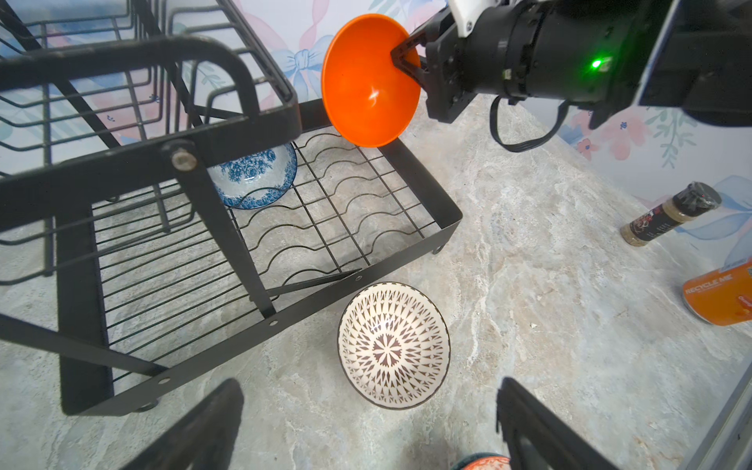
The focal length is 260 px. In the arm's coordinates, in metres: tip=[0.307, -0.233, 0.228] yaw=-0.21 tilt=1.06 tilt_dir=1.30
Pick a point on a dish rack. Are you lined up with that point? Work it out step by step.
Dish rack: pixel (98, 193)
Spot straight below the gripper: (346, 418)
Gap right in the picture ≈ -0.103 m
Gap up in the picture ≈ 0.059 m
Picture right, in the arm's axes = (cos(yaw), sin(yaw)) = (cos(-0.21), sin(-0.21)) = (0.978, -0.208)
Picture up, in the arm's axes = (-sin(yaw), cos(yaw)) = (0.208, 0.978)
Move = gap right × picture right + gap up × picture up = -0.103 × (0.978, -0.208) + 0.059 × (0.208, 0.978) = (-0.088, 0.079) m
New position = tip + move = (0.307, -0.233) + (-0.088, 0.079) = (0.219, -0.154) m
Length of the move = √((-0.088)² + 0.079²) = 0.118 m
Lined up (within 0.02 m)? 0.118 ≥ 0.02, so no
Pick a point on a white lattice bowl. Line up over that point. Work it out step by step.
White lattice bowl: pixel (393, 337)
Spot straight below the gripper: (346, 418)
Gap right in the picture ≈ 0.051 m
Gap up in the picture ≈ 0.074 m
Picture right, in the arm's axes = (cos(yaw), sin(yaw)) = (cos(-0.21), sin(-0.21)) = (0.978, -0.208)
Picture up, in the arm's axes = (-sin(yaw), cos(yaw)) = (0.208, 0.978)
Move = gap right × picture right + gap up × picture up = 0.051 × (0.978, -0.208) + 0.074 × (0.208, 0.978) = (0.065, 0.062) m
New position = tip + move = (0.307, -0.233) + (0.065, 0.062) = (0.372, -0.171) m
Length of the move = √(0.065² + 0.062²) = 0.090 m
Already lined up (within 0.02 m)? 0.090 ≥ 0.02, so no
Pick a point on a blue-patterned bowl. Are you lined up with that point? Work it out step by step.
Blue-patterned bowl: pixel (252, 180)
Spot straight below the gripper: (346, 418)
Gap right in the picture ≈ -0.148 m
Gap up in the picture ≈ 0.273 m
Picture right, in the arm's axes = (cos(yaw), sin(yaw)) = (cos(-0.21), sin(-0.21)) = (0.978, -0.208)
Picture up, in the arm's axes = (-sin(yaw), cos(yaw)) = (0.208, 0.978)
Move = gap right × picture right + gap up × picture up = -0.148 × (0.978, -0.208) + 0.273 × (0.208, 0.978) = (-0.088, 0.298) m
New position = tip + move = (0.307, -0.233) + (-0.088, 0.298) = (0.219, 0.065) m
Length of the move = √((-0.088)² + 0.298²) = 0.311 m
Lined up (within 0.02 m)? 0.311 ≥ 0.02, so no
